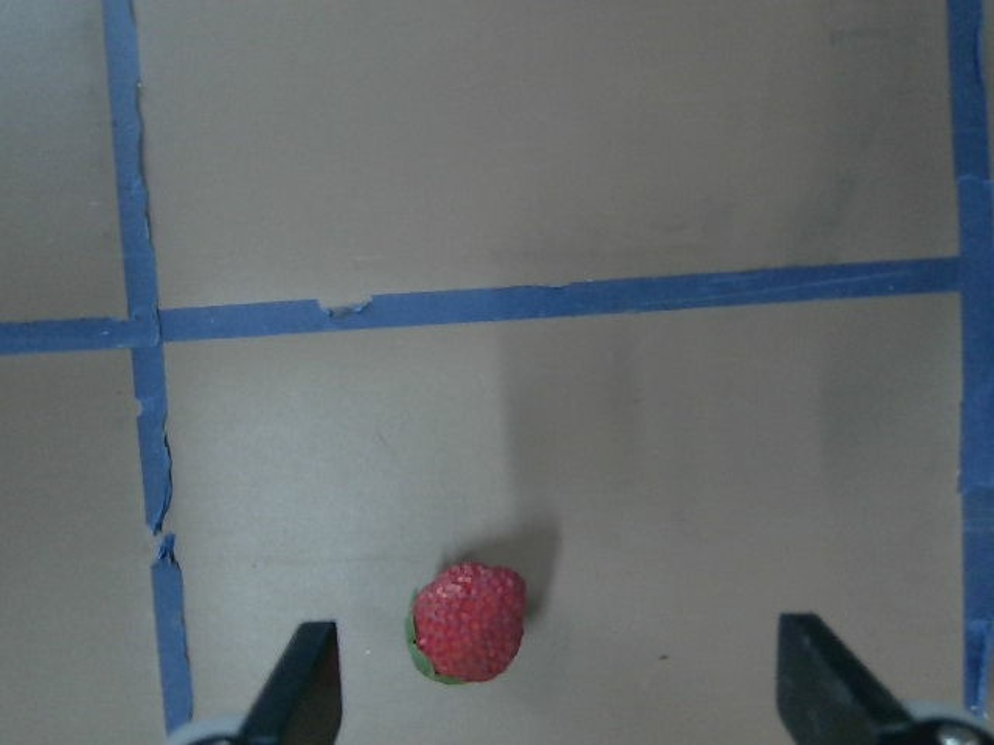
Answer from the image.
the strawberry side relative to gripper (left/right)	left
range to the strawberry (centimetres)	19.1
